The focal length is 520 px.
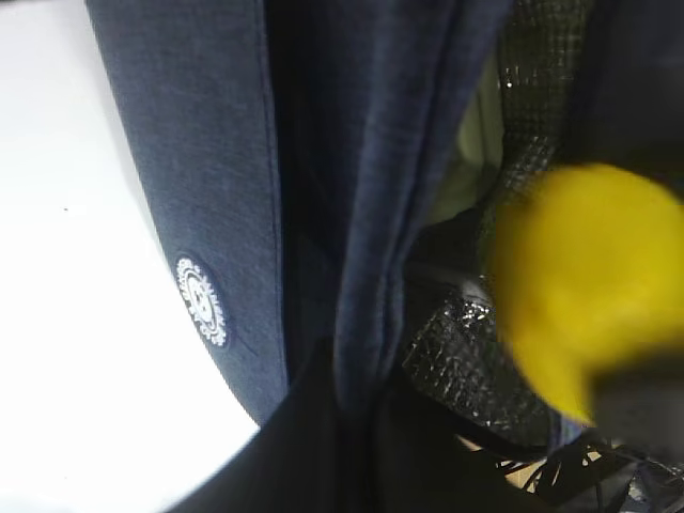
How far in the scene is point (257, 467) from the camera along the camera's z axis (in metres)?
0.070

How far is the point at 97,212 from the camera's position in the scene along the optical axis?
0.751 feet

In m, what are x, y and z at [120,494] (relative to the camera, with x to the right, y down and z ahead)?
(-0.115, 0.132, 0.275)

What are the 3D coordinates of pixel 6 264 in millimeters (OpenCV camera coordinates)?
(-138, 10, 219)

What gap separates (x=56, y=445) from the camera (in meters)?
0.252

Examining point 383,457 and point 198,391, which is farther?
point 198,391

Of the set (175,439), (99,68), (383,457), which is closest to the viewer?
(383,457)

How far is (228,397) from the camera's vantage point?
0.287 m

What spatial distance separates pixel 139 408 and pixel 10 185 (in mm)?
123

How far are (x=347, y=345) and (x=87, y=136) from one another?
178mm

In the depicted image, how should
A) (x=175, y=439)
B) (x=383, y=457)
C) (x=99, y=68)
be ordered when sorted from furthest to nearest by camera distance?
(x=175, y=439) → (x=99, y=68) → (x=383, y=457)

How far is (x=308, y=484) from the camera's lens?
0.066m

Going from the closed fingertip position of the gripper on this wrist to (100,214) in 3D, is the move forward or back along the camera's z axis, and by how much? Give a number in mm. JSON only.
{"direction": "forward", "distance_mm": 110}

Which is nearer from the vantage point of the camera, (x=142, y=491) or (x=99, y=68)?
(x=99, y=68)

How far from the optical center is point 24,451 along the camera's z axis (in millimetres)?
245

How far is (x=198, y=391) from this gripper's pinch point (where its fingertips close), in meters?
0.182

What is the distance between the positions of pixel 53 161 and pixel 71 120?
18 millimetres

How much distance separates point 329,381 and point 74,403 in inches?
8.05

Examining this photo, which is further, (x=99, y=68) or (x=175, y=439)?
(x=175, y=439)

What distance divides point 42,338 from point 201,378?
0.078 meters

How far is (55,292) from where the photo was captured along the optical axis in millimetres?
231

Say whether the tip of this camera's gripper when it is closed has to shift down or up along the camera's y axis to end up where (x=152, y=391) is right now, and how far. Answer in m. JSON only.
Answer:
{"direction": "down", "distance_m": 0.041}

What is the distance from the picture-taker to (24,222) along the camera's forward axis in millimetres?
217

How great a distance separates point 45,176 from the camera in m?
0.216

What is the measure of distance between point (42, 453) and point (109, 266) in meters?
0.096

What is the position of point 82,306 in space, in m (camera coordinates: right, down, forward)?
(-0.116, 0.030, 0.238)

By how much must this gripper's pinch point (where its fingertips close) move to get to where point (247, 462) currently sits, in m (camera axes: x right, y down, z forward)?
(-0.016, -0.005, -0.048)
